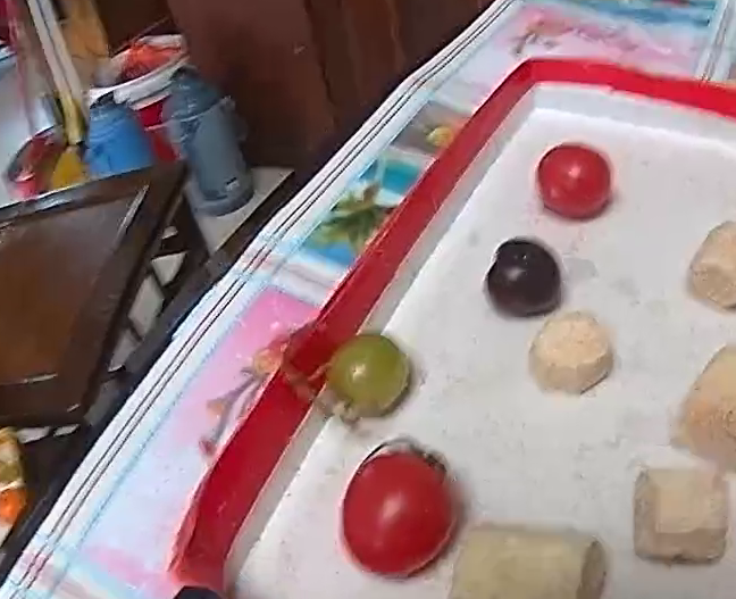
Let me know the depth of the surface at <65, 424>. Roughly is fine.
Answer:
Close to 64 centimeters.
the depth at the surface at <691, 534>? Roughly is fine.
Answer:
15 centimeters, roughly.
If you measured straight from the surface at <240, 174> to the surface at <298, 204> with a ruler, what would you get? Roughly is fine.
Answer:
They're about 138 centimeters apart.
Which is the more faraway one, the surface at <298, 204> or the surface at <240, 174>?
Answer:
The surface at <240, 174> is further.
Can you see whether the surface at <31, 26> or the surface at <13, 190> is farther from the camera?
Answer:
The surface at <13, 190> is the more distant one.
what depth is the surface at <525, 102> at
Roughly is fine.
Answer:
Close to 34 centimeters.
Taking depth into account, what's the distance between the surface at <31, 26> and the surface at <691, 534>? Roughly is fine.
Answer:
approx 216 centimeters
